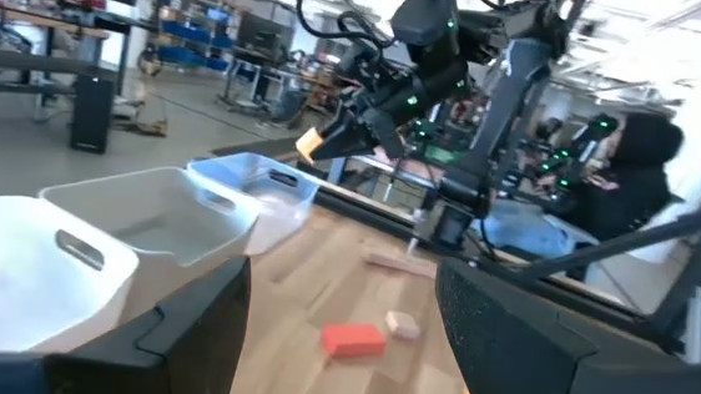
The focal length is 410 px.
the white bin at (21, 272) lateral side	Left.
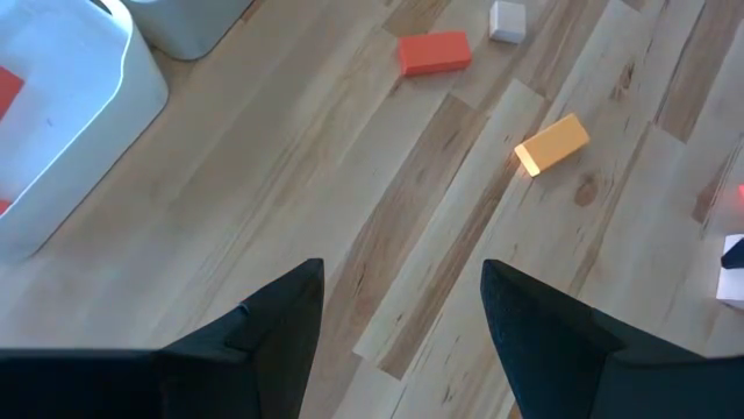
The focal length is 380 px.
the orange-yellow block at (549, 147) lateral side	Right.
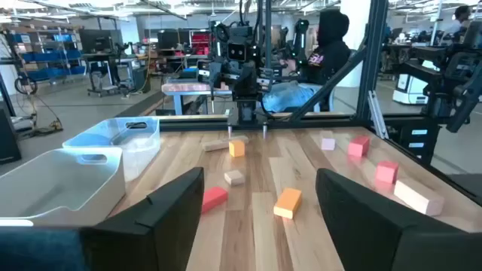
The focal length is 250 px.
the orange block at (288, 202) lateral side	Right.
